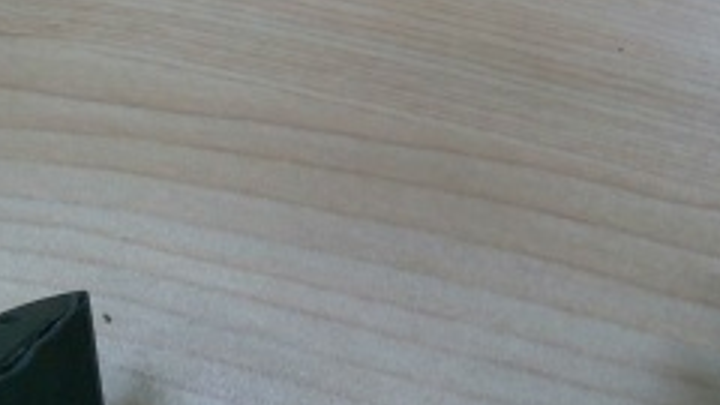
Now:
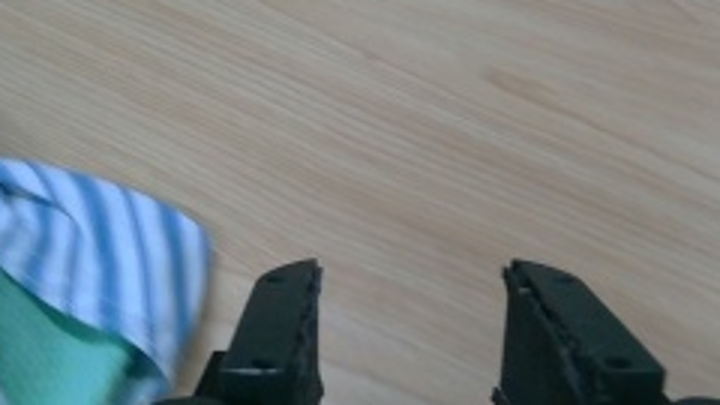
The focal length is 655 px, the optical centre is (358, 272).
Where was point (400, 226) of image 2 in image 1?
out of view
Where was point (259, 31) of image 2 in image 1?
out of view
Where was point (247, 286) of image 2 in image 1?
out of view
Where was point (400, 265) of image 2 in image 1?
out of view
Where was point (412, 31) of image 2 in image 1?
out of view
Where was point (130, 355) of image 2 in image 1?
out of view
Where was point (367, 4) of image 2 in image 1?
out of view
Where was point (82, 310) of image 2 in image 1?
out of view
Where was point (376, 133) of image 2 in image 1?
out of view
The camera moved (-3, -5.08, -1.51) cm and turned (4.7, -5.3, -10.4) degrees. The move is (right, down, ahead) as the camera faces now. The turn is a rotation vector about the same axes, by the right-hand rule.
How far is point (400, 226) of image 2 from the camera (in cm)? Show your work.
In image 1: out of view, so can't triangulate
Depth by eye ≈ 16.4 cm
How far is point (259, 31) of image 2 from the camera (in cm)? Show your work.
In image 1: out of view, so can't triangulate
Depth by eye ≈ 20.4 cm
